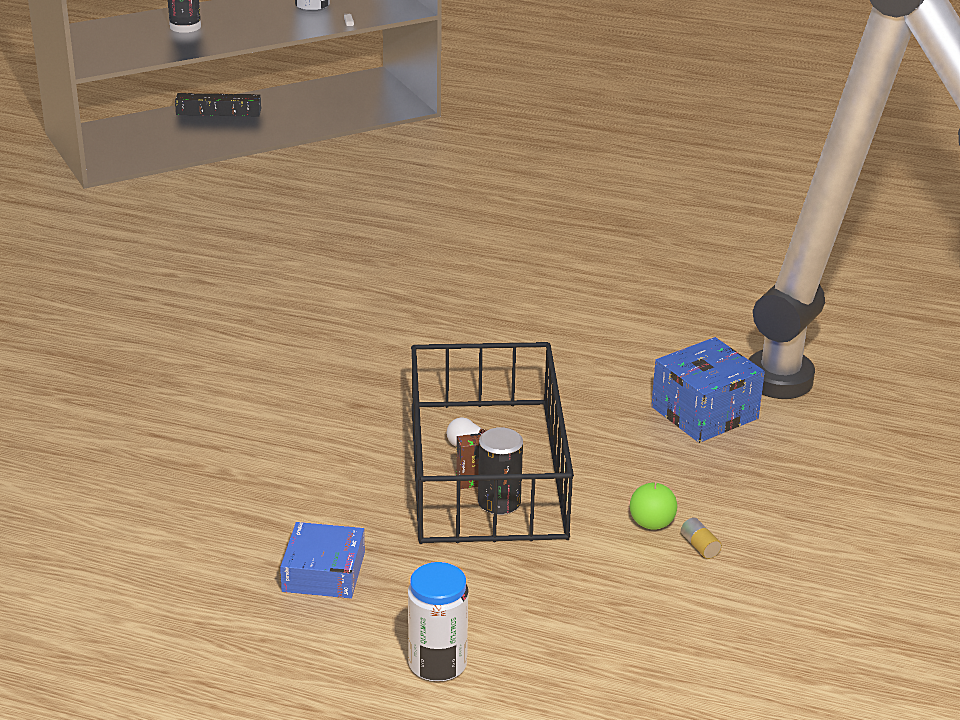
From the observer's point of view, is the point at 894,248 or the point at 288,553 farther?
the point at 894,248

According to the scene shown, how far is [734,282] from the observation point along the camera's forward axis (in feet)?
10.68

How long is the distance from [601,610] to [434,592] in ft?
1.02

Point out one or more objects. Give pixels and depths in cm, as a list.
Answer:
- box (323, 560): 248.2 cm
- can (500, 460): 259.3 cm

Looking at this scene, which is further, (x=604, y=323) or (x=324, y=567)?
(x=604, y=323)

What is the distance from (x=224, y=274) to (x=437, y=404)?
59.1 cm

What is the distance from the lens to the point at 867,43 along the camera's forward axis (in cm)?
256.6

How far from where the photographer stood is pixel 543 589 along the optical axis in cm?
250.9

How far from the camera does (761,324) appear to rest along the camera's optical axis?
2883mm

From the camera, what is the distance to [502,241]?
11.061ft

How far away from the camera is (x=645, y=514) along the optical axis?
8.511ft

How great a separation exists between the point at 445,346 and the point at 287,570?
52.4 centimetres

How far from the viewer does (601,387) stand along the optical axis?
9.682 feet

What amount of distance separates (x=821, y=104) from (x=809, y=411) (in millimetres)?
1242

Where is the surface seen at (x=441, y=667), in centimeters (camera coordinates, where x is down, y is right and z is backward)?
(41.0, -5.1, -232.6)

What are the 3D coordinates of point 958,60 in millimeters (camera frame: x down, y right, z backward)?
(-428, 684, -2492)

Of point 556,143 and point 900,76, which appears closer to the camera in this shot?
point 556,143

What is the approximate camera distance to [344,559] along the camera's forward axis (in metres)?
2.48
